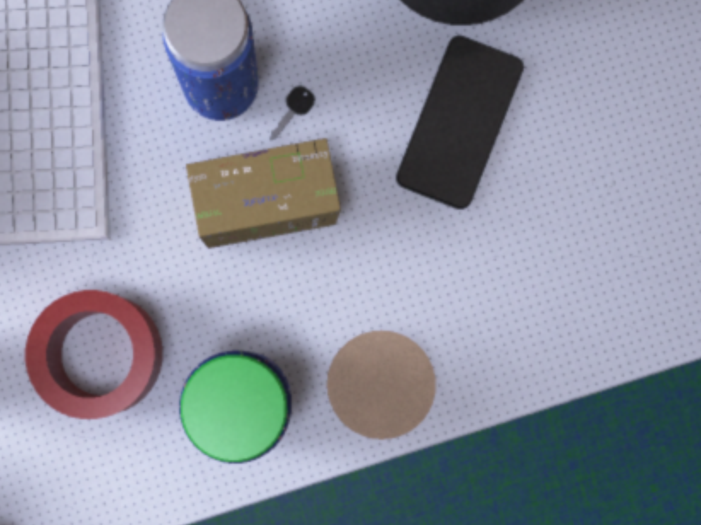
(1) Need depth of point (x=451, y=115) from the camera. (Unit: centimetres) Round it. Return JSON.
Solution: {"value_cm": 76}
(2) In this picture, how far from the camera is the box at pixel (x=263, y=193)? (Unit: centimetres) Round it. Return JSON.
Solution: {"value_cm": 67}
(3) please estimate depth for point (x=514, y=70)
(Unit: centimetres) Round it. Return JSON.
Solution: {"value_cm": 77}
